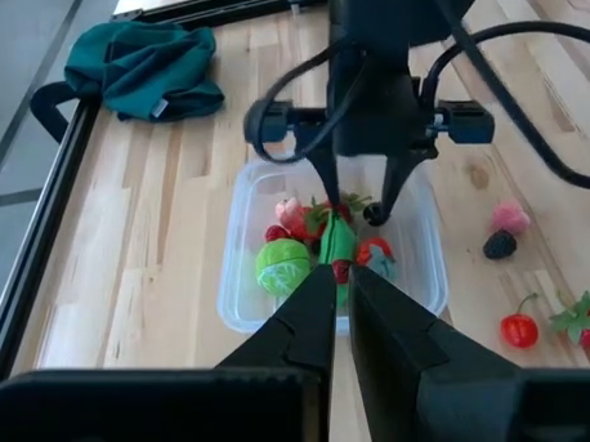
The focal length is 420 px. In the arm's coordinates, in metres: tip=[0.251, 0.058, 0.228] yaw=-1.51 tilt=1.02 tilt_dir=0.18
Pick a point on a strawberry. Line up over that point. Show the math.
Strawberry: at (585, 320)
Spot straight below the gripper: (392, 439)
Gap right in the picture ≈ 0.150 m
Gap up in the picture ≈ 0.070 m
Picture right, in the arm's axes = (cos(yaw), sin(yaw)) = (cos(-1.51), sin(-1.51)) = (0.061, -0.998)
Picture up, in the arm's axes = (-sin(yaw), cos(yaw)) = (0.998, 0.061)
Move = gap right * picture right + gap up * picture up = 0.150 * (0.061, -0.998) + 0.070 * (0.998, 0.061) = (0.079, -0.145) m
Target = tip + move = (0.251, 0.058) + (0.079, -0.145) = (0.330, -0.087) m
Distance to move = sqrt(0.079^2 + (-0.145)^2) = 0.165 m
Lined up already (within 0.02 m)? 0.165 >= 0.02, so no
